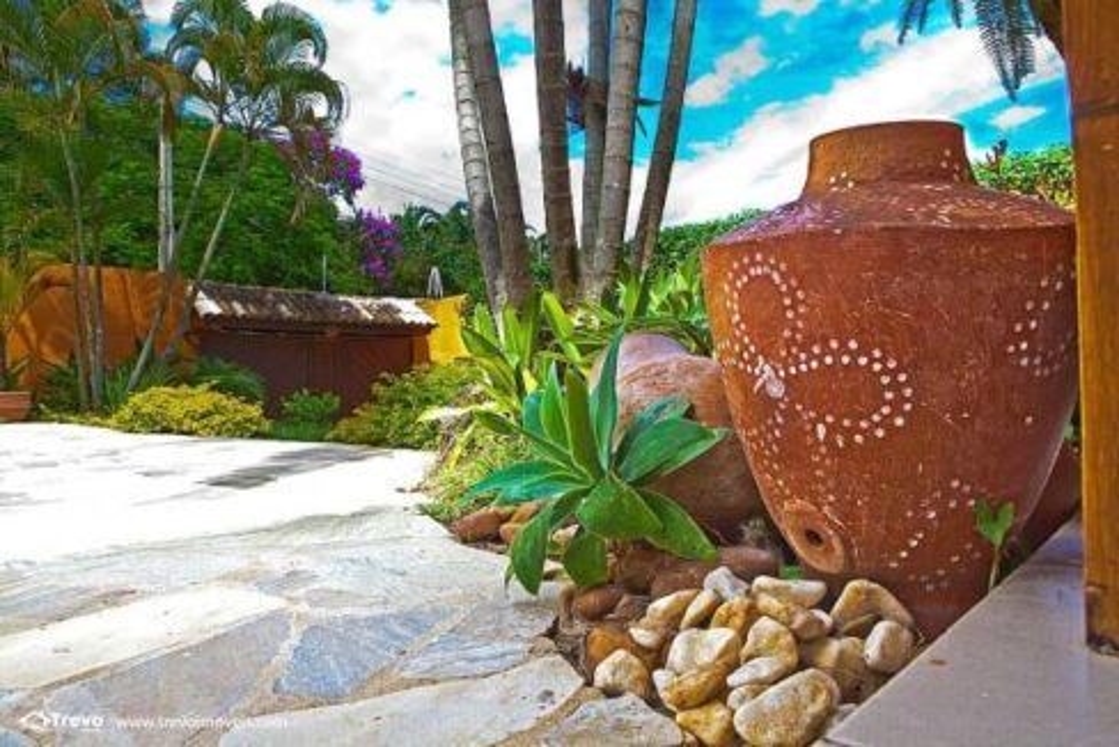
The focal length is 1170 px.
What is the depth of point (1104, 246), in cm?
191.5
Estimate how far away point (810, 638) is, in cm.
219.0
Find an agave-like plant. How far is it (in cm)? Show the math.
Location: (597, 475)
Edge pixels: (466, 498), (723, 429)
Size in pixels = √((723 − 466)² + (498 − 429)²) = 266 px
Physical size ≈ 58.7 cm
Depth = focal length × physical size / size in pixels = 1170 × 58.7 / 266 = 258.2 cm
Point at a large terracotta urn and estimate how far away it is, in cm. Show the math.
Location: (897, 360)
Edge pixels: (893, 127), (925, 631)
Size in pixels = √((925 − 893)² + (631 − 127)²) = 505 px
Physical size ≈ 95.7 cm
Depth = focal length × physical size / size in pixels = 1170 × 95.7 / 505 = 221.7 cm
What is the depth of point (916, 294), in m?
2.138
